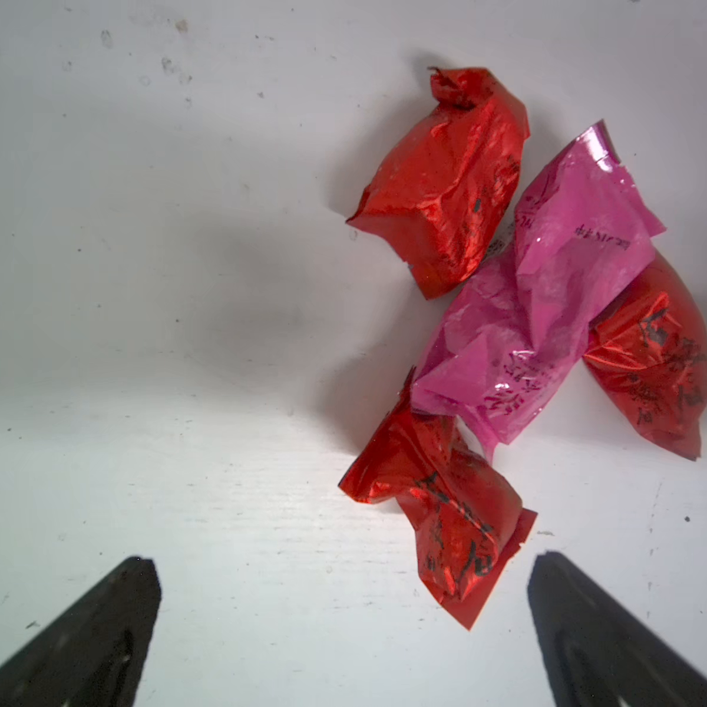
Moving the pink tea bag at (504, 349) the greatest distance sideways to touch a side border, which border, right or left, would it touch?
(A) left
(B) right
-> A
Someone sees this photo directly on a screen. Which half, left or right, should they look at to find the pink tea bag at (504, 349)?
(A) left
(B) right
-> B
